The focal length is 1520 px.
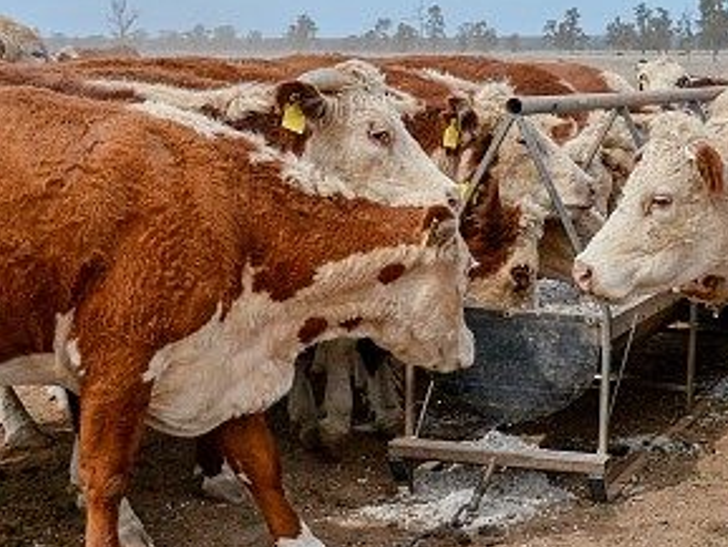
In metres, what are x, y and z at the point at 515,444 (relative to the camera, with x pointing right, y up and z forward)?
(0.86, -0.98, 8.69)

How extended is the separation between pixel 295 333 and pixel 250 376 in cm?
33

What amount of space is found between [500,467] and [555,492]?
1.20ft

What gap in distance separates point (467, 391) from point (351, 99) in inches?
85.5

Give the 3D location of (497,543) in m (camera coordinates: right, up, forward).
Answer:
(0.70, -1.40, 7.94)

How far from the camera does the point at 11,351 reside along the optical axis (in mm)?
7271

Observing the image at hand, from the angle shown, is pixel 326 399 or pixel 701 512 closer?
pixel 701 512

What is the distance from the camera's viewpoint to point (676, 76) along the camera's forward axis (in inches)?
537

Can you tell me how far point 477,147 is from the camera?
981 cm

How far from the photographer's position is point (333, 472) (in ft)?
31.1

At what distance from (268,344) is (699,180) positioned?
243 centimetres

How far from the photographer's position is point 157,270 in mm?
7086

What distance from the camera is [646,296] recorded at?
8.16 meters

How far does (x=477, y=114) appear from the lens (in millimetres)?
9695

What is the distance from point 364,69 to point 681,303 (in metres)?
4.87

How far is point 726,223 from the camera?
8.11m

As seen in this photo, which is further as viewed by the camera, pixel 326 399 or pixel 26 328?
pixel 326 399

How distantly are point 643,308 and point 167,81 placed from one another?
3396mm

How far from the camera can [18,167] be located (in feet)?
23.2

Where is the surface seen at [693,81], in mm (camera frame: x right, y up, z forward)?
(3125, 1824, 14170)

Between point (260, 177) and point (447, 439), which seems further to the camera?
point (447, 439)
